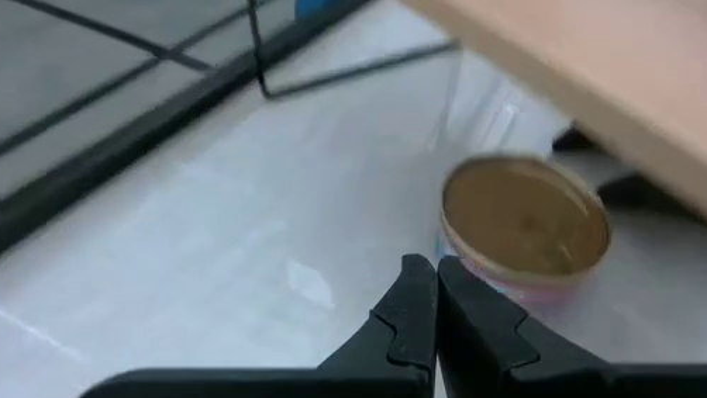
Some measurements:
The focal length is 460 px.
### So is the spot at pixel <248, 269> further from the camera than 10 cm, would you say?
yes

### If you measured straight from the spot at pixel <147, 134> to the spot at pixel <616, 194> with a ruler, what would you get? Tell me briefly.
Somewhere around 30.3 cm.

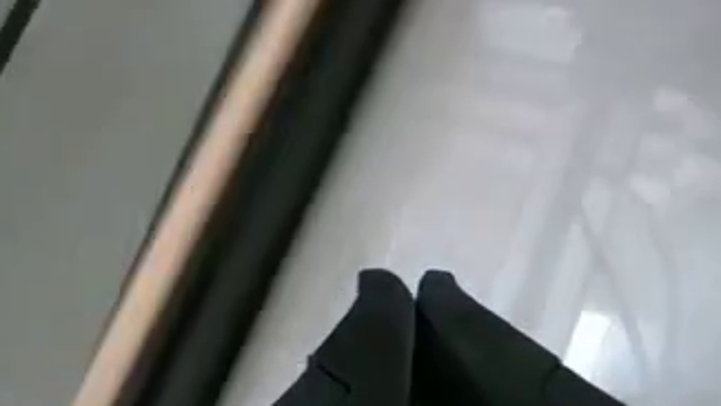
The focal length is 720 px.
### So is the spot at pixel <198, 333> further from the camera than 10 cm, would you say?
yes

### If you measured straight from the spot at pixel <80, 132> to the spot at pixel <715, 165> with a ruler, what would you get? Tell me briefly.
Somewhere around 128.4 cm.

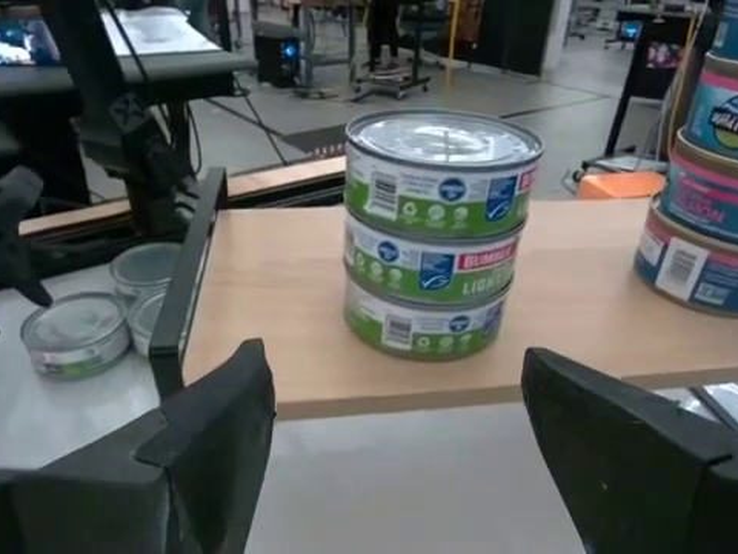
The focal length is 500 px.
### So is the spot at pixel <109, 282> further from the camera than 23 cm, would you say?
yes

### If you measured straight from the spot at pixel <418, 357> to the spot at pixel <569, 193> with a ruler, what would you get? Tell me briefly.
Somewhere around 297.5 cm.

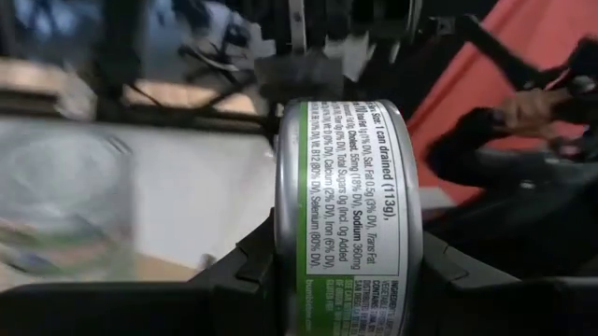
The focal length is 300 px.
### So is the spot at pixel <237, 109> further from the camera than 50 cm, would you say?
yes

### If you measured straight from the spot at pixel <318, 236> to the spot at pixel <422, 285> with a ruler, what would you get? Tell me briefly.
Somewhere around 2.5 cm.

